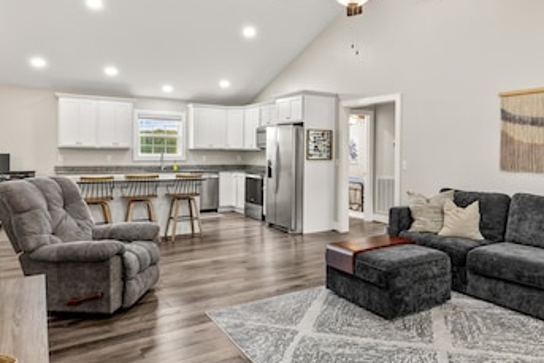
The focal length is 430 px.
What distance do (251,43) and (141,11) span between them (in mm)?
1832

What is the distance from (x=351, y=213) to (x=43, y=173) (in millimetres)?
5644

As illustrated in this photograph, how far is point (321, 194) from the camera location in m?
7.01

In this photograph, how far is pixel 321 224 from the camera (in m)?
7.03

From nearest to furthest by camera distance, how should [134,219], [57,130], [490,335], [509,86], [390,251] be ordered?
[490,335]
[390,251]
[509,86]
[134,219]
[57,130]

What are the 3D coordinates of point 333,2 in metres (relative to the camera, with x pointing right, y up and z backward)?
(1.01, 2.82, -6.54)

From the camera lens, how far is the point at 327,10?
22.1ft

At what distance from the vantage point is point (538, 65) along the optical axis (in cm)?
400

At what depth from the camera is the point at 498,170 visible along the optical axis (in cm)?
442

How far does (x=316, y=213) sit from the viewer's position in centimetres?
697

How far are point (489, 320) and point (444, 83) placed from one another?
294cm

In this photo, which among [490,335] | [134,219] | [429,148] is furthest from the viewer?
[134,219]

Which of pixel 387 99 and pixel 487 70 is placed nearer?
pixel 487 70

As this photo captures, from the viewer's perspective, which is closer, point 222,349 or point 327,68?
point 222,349

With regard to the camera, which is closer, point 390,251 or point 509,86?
point 390,251

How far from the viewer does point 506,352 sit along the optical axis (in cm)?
272

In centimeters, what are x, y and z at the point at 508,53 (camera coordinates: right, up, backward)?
(256, 139, -427)

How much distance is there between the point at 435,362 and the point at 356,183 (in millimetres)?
5911

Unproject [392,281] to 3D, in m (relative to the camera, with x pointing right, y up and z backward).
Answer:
(0.96, -0.78, -3.29)

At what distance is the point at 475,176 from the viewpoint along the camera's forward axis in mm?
4679

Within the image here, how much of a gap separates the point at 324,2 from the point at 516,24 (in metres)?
3.15

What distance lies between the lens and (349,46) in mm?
6600

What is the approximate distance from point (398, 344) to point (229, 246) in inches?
136
